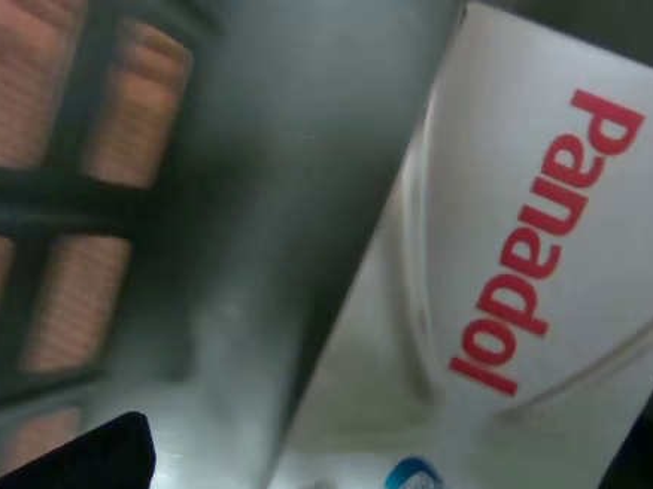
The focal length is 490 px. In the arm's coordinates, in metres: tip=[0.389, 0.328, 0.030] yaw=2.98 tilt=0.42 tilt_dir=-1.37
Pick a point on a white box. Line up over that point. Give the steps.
White box: at (585, 163)
Going straight down, the gripper lands at: (374, 440)
Offset right in the image ~ 0.034 m
Offset up in the image ~ 0.052 m
Image right, in the arm's axes = (cos(yaw), sin(yaw)) = (cos(2.98), sin(2.98)) = (-0.987, 0.161)
Image up, in the arm's axes = (-sin(yaw), cos(yaw)) = (-0.161, -0.987)
Move = offset right * image right + offset up * image up = 0.034 * (-0.987, 0.161) + 0.052 * (-0.161, -0.987) = (-0.042, -0.046) m
Target = tip + move = (0.389, 0.328) + (-0.042, -0.046) = (0.347, 0.282) m
Distance to move = sqrt((-0.042)**2 + (-0.046)**2) = 0.062 m
Lined up to begin with (within 0.02 m)? 0.062 >= 0.02, so no
